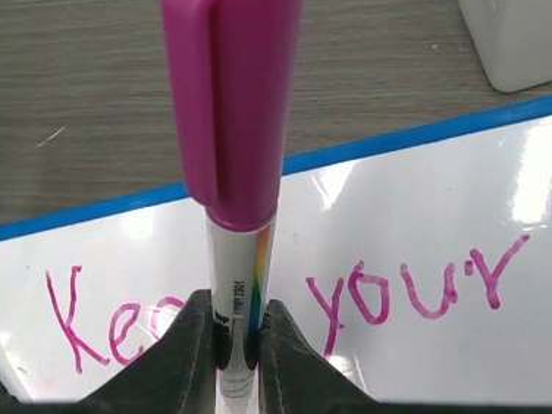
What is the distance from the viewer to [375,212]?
183 millimetres

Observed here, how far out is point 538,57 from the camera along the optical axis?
0.291m

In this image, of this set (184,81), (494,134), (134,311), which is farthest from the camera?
(134,311)

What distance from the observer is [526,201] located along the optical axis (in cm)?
17.2

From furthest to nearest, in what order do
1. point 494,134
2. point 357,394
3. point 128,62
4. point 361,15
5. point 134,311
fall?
point 128,62, point 361,15, point 134,311, point 494,134, point 357,394

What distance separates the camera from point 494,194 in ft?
0.573

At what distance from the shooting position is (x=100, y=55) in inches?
16.09

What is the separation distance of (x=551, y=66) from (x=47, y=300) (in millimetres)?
264

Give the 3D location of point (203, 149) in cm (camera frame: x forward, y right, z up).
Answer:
(6.6, -0.8, 0.7)

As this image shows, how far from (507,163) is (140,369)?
127mm

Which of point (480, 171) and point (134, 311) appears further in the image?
point (134, 311)

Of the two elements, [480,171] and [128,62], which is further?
[128,62]

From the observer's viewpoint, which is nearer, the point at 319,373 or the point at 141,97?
the point at 319,373

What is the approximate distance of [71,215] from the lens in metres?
0.211

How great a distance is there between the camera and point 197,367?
9.3 centimetres

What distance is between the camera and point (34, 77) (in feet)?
1.370

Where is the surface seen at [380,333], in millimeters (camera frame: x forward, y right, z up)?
(185, 34, -41)

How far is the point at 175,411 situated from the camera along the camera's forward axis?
0.074 m

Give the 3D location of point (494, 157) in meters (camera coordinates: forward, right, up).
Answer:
(0.174, 0.064, 0.014)

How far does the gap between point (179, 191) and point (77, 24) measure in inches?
11.16

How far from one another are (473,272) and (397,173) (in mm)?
38

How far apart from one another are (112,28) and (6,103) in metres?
0.095
